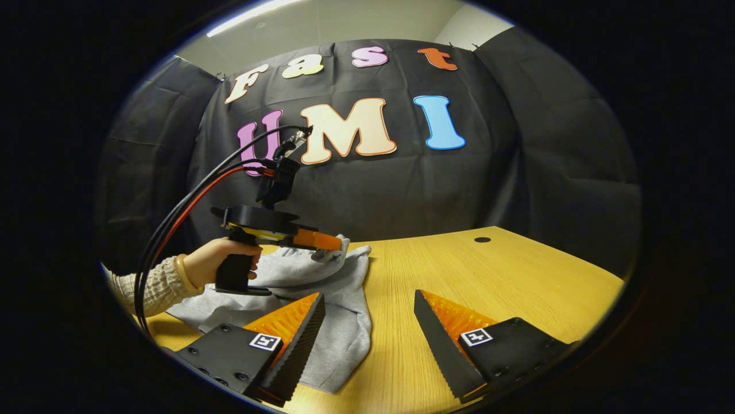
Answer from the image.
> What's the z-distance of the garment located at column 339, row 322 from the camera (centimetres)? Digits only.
22.6
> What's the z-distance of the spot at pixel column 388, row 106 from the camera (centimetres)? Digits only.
64.2
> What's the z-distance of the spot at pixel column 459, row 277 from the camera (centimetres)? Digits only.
32.6
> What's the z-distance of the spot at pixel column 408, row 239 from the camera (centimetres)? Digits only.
68.3
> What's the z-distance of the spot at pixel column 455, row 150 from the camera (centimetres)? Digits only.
64.7
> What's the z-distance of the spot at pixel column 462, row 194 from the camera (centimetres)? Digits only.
67.1
